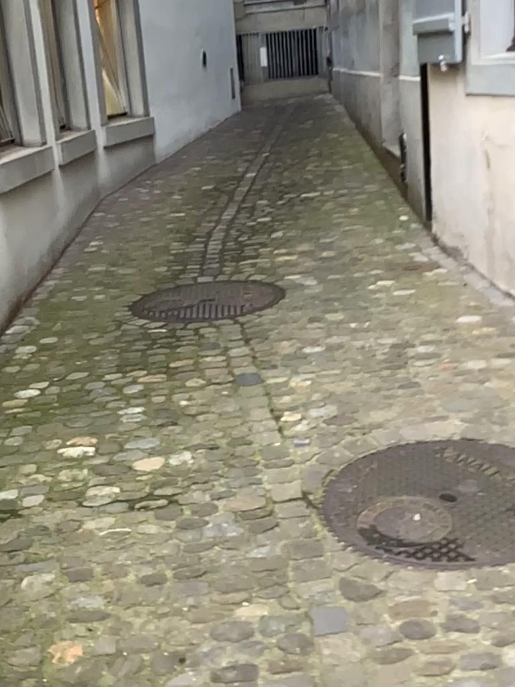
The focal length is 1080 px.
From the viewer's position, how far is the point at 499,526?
291cm

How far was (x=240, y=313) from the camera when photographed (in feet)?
15.7

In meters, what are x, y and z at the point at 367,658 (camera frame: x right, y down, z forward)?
(0.25, 0.71, 2.42)

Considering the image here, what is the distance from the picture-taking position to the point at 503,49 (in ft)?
15.1

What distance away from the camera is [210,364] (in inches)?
167

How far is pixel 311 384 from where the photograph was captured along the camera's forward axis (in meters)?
3.95

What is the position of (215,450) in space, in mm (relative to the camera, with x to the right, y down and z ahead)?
(-137, 348, 3490)

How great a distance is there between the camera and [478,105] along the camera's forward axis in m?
4.80

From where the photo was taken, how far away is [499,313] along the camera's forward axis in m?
4.51

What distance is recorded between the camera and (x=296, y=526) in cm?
300

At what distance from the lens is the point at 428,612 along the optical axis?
8.41 ft

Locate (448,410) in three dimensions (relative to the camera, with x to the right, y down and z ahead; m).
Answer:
(0.64, 0.22, 3.64)
